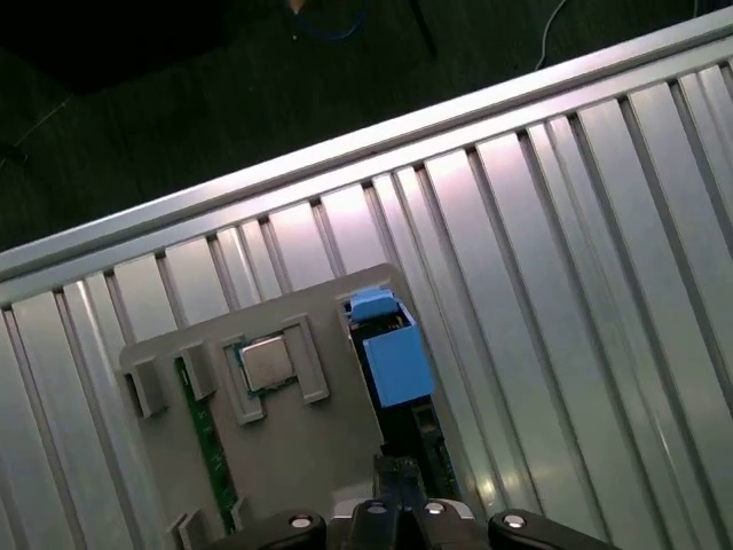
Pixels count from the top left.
**Width across the processor chip located at 266,361, please. Report lengths in mm. A rough figure will do.**
31

**the depth at the processor chip located at 266,361 (mm)? A rough figure will do.**
307

